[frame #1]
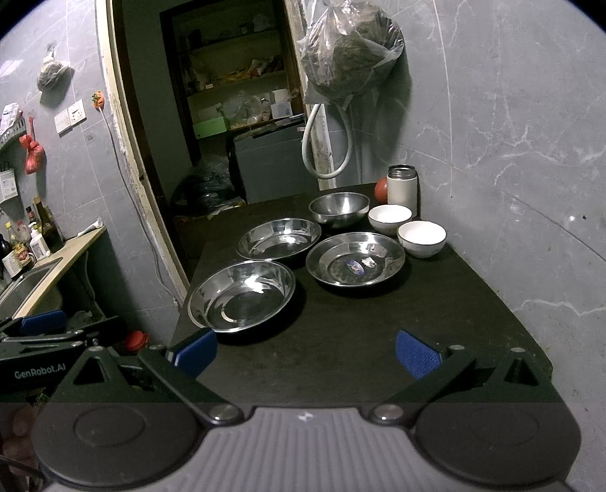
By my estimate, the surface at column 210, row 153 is 203.4 cm from the camera.
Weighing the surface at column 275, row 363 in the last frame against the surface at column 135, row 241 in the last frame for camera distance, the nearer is the surface at column 275, row 363 in the last frame.
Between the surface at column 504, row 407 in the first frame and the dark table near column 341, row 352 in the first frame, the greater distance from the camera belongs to the dark table near column 341, row 352 in the first frame.
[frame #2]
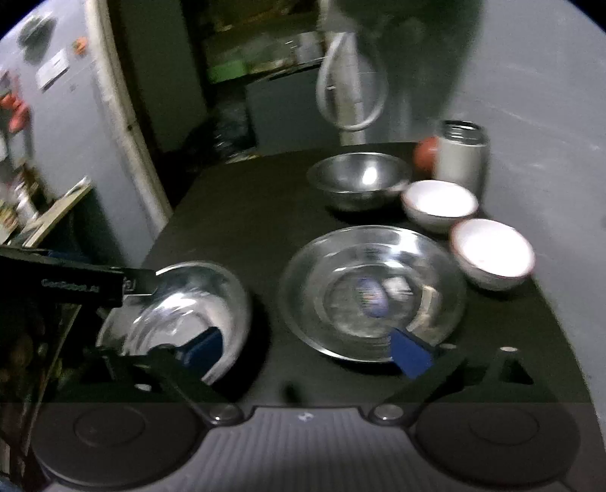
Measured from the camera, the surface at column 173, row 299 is 27.7 cm away.
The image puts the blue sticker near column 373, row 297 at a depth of 25.6 cm.
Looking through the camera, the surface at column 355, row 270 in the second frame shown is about 28.2 cm away.
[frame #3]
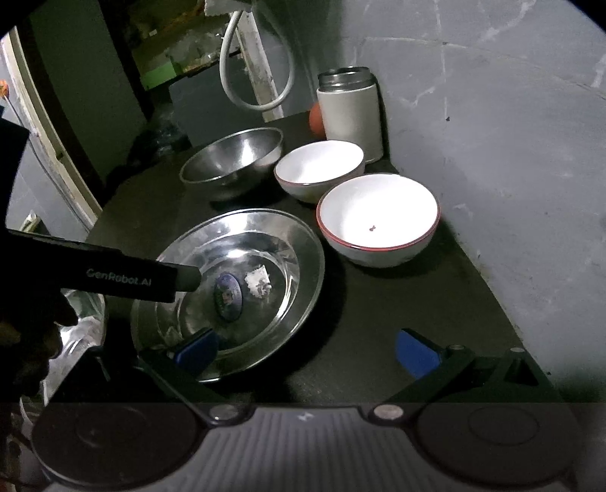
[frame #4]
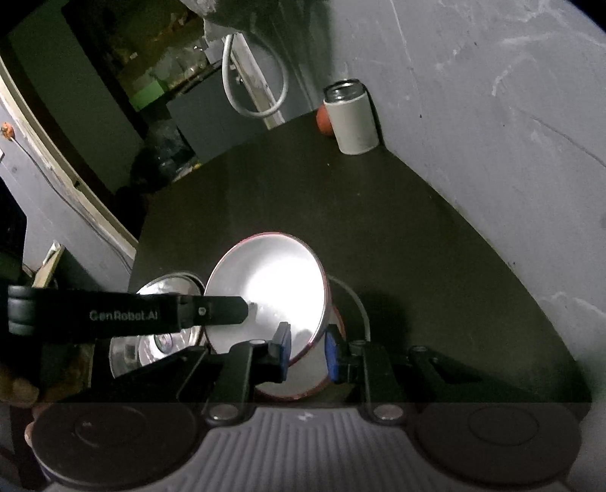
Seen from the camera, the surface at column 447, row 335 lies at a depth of 20.5 cm.
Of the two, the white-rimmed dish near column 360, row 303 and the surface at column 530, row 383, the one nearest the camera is the surface at column 530, row 383.
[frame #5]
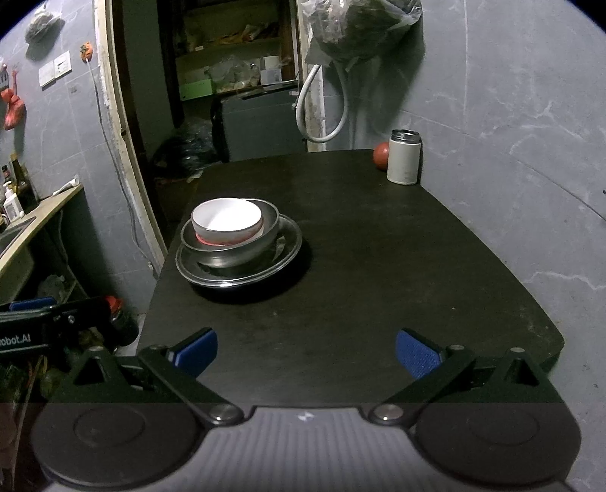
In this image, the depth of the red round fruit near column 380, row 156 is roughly 58.2 cm.
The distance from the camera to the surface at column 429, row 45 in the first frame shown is 33.2 cm.
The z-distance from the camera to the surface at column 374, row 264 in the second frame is 28.3 cm.
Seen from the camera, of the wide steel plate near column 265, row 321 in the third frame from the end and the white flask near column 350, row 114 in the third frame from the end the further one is the white flask.
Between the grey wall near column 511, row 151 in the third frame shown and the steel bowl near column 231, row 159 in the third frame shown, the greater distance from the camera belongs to the steel bowl.
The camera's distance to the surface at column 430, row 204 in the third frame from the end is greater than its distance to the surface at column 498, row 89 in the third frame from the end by 8.6 cm.
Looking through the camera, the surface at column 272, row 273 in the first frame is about 45.2 cm away.
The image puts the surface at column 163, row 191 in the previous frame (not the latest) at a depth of 61.7 cm.
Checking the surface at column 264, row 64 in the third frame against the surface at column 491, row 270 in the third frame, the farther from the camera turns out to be the surface at column 264, row 64 in the third frame.
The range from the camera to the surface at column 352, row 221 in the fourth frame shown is 32.3 cm.
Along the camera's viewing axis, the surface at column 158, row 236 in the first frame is 107.6 cm out.
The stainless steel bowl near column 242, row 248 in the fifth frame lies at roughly 30.4 cm from the camera.
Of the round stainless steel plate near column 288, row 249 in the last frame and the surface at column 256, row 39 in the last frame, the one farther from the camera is the surface at column 256, row 39 in the last frame.
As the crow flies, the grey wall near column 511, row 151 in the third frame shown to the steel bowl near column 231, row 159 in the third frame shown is 31.4 cm.
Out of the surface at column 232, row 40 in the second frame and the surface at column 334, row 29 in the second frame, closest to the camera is the surface at column 334, row 29 in the second frame.
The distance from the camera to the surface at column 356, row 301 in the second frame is 25.5 cm.
